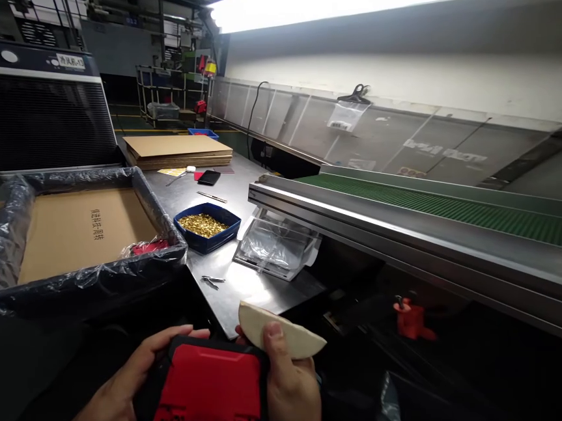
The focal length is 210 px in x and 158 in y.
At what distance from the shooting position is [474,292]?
37.8 cm

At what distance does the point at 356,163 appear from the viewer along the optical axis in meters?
0.873

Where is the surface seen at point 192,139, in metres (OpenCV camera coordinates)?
(-0.479, -0.515, 1.029)

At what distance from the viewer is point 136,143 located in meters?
0.835

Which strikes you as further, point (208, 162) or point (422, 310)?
point (208, 162)

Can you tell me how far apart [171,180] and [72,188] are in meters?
0.364

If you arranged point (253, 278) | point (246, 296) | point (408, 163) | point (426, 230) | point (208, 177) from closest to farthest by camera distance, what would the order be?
point (426, 230) < point (246, 296) < point (253, 278) < point (408, 163) < point (208, 177)

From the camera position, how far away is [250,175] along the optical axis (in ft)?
3.419

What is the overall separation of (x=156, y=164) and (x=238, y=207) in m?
0.490

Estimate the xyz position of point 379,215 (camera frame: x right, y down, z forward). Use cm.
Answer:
(17.2, 1.3, 45.1)

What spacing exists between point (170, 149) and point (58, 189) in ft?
1.663

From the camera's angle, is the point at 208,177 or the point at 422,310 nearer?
the point at 422,310

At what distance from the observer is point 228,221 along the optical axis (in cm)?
62.7

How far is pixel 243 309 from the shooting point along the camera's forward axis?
241 millimetres

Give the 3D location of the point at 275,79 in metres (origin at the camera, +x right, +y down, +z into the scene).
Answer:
(-0.031, -0.813, 0.975)

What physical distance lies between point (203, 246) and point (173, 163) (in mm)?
646

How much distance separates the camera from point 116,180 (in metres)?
0.607

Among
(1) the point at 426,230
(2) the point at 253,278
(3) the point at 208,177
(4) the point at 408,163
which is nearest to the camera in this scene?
(1) the point at 426,230

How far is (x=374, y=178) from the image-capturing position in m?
0.801

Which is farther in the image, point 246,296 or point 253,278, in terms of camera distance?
point 253,278

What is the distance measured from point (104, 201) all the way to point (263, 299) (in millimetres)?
674

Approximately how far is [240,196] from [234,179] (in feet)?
0.612

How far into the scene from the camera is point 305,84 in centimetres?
91.9
